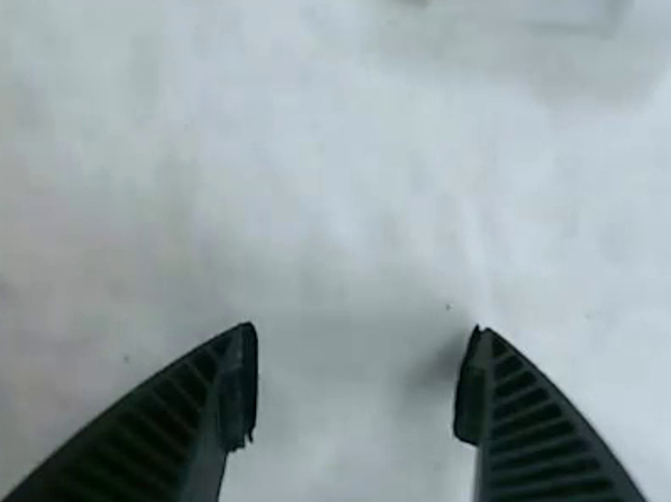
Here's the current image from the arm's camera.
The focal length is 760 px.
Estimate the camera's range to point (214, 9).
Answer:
The depth is 114 millimetres.
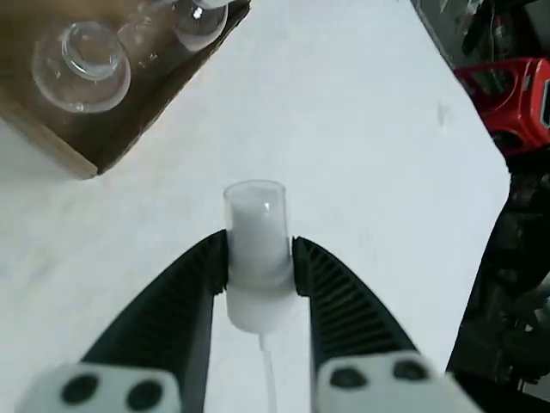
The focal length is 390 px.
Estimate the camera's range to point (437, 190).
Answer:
The depth is 477 millimetres.
